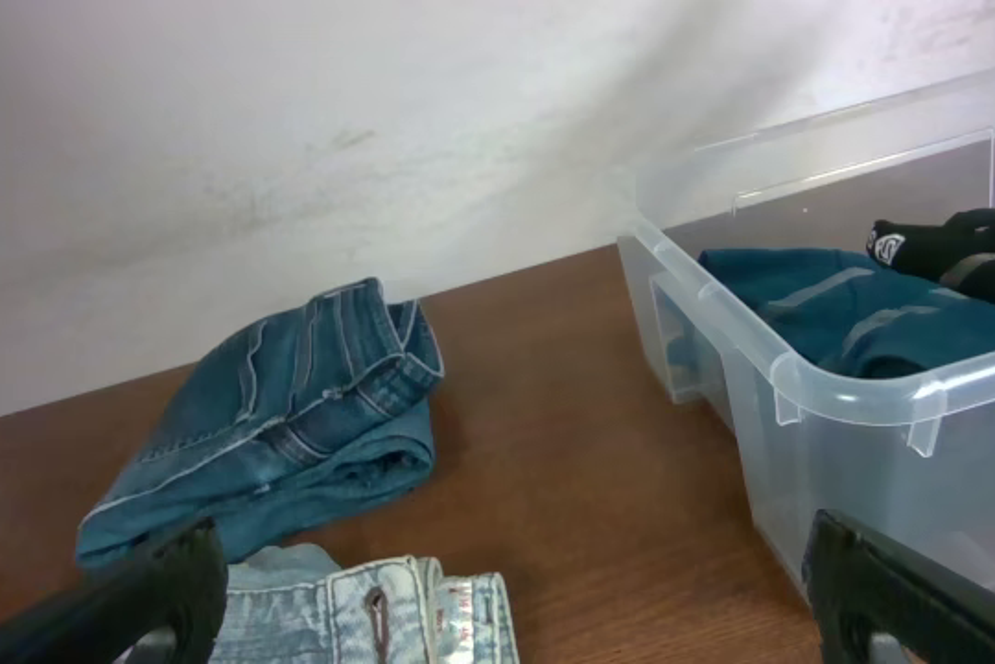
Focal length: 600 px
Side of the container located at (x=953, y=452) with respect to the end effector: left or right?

Right.

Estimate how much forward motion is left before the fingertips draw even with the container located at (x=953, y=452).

0.078 metres.

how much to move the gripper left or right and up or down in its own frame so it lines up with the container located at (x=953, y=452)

Right: 0.135 metres, then down: 0.041 metres.

